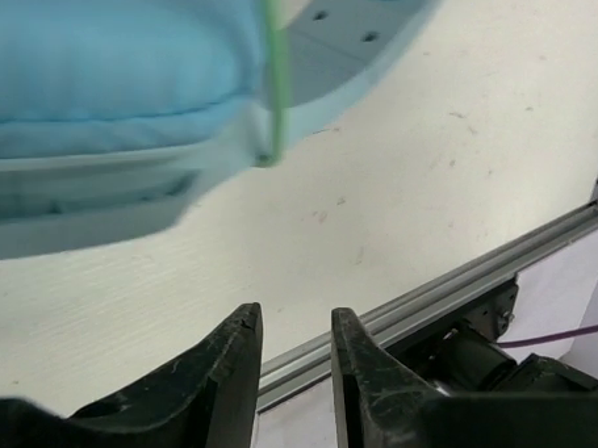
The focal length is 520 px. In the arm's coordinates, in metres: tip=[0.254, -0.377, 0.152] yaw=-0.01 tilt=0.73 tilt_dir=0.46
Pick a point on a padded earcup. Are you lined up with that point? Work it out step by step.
Padded earcup: pixel (61, 59)
Spot straight below the gripper: (128, 176)
Error right in the image ≈ -0.048 m
Error up in the image ≈ 0.081 m
Image right, in the arm's axes = (cos(yaw), sin(yaw)) = (cos(-0.01), sin(-0.01)) = (1.000, -0.010)
Image up, in the arm's axes = (-sin(yaw), cos(yaw)) = (0.010, 1.000)
Move = error right · image right + error up · image up = -0.048 · (1.000, -0.010) + 0.081 · (0.010, 1.000) = (-0.047, 0.081) m
Target = tip + move = (0.254, -0.377) + (-0.047, 0.081) = (0.207, -0.296) m
Length of the move = √((-0.047)² + 0.081²) = 0.094 m
Lined up (within 0.02 m)? 0.094 ≥ 0.02, so no
